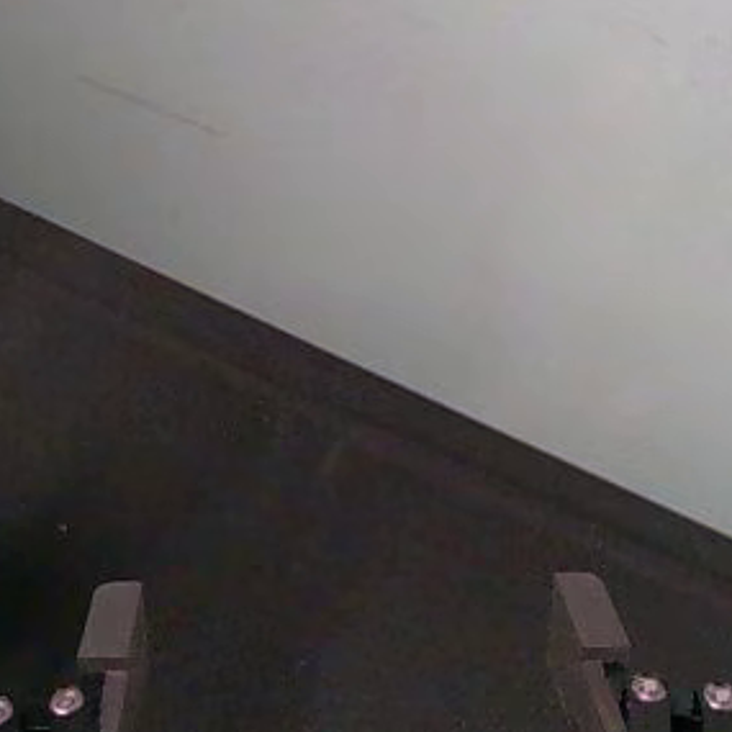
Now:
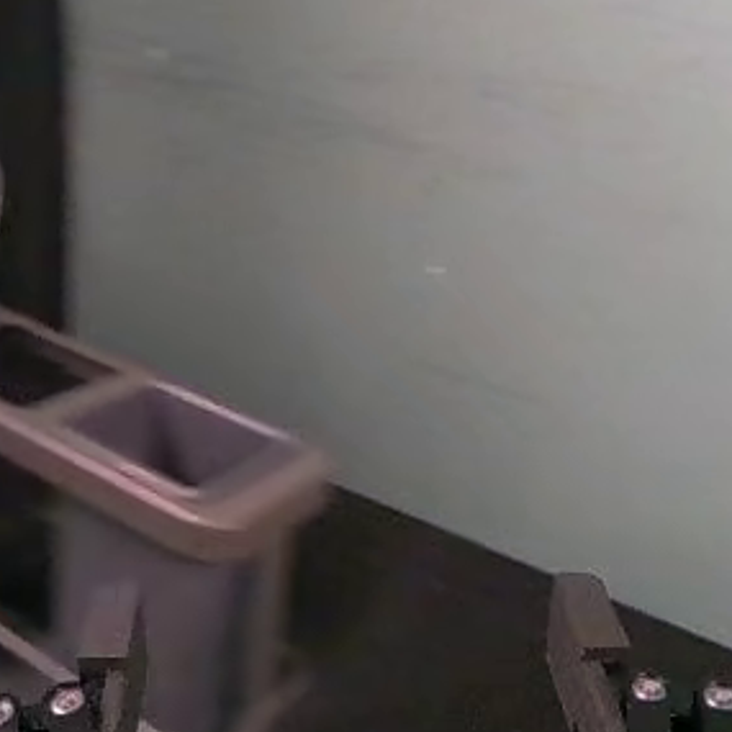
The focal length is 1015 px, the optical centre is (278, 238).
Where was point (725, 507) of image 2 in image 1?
[397, 261]
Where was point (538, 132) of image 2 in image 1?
out of view
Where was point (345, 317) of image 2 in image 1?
[2, 13]
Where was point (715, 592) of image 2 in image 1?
[372, 348]
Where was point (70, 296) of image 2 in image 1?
out of view
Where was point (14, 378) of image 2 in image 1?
out of view
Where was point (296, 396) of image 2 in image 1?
out of view
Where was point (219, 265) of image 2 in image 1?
out of view
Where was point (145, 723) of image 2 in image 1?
out of view
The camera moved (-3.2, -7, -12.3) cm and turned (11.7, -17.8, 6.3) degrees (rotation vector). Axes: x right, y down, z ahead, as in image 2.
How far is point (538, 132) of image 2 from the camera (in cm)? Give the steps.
Match in image 1: out of view, so can't triangulate
Depth ≈ 79.8 cm
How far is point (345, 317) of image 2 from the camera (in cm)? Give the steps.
Match in image 1: (2, 13)
Lens distortion: small
Without the rotation = (2, 13) rotated by (-11.7, 17.8, -6.3) degrees = (316, 242)
Parallax in y = 242 - 317 = -75 px
Pixels from centre = 242 - 238 = 4 px
Depth = (focal length × move down - pixels from centre × move ahead) / parallax = (1015 × (-7) - 4 × (-12.3)) / (-75) = (-7105 - (-49.2)) / (-75) = -7055.8 / (-75) = 94.1 cm
